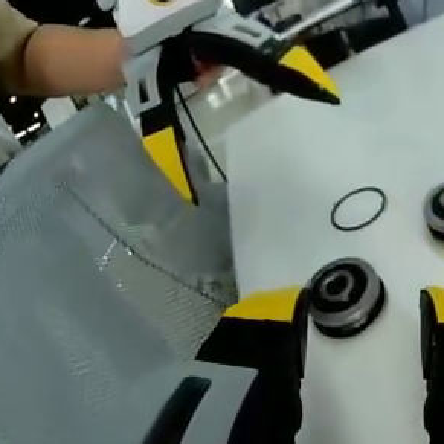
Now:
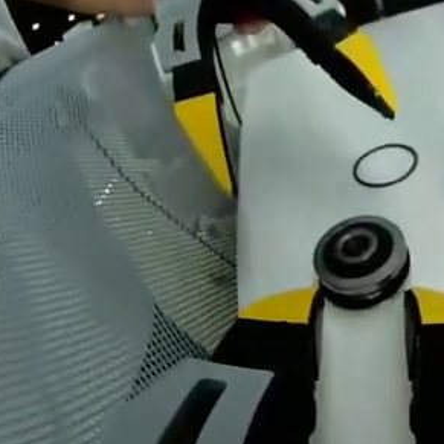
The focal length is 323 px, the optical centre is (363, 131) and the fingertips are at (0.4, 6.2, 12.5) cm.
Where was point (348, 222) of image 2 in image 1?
[329, 265]
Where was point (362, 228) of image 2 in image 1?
[341, 269]
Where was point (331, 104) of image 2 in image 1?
[308, 154]
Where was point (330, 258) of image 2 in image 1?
[316, 298]
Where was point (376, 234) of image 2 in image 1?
[352, 273]
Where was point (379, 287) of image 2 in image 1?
[360, 317]
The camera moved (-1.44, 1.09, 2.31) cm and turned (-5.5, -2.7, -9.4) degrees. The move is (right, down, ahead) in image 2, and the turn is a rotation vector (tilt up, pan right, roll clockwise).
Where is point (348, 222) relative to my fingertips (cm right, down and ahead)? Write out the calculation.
In image 1: (329, 265)
Lens distortion: too large to triangulate
Depth ≈ 14.9 cm
Right of the camera = (x - centre x) × depth / focal length = (348 - 363) × 14.9 / 323 = -0.7 cm
Down from the camera = (y - centre y) × depth / focal length = (222 - 131) × 14.9 / 323 = 4.2 cm
From the fingertips = (right, down, depth) - fingertips = (-0.7, 4.2, 14.9) - (0.4, 6.2, 12.5) = (-1.1, -2.0, 2.4) cm
Between the fingers? no
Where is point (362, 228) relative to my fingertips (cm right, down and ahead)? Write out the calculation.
In image 1: (341, 269)
Lens distortion: too large to triangulate
Depth ≈ 14.2 cm
Right of the camera = (x - centre x) × depth / focal length = (362 - 363) × 14.2 / 323 = 0.0 cm
Down from the camera = (y - centre y) × depth / focal length = (228 - 131) × 14.2 / 323 = 4.3 cm
From the fingertips = (right, down, depth) - fingertips = (0.0, 4.3, 14.2) - (0.4, 6.2, 12.5) = (-0.4, -1.9, 1.7) cm
Between the fingers? no
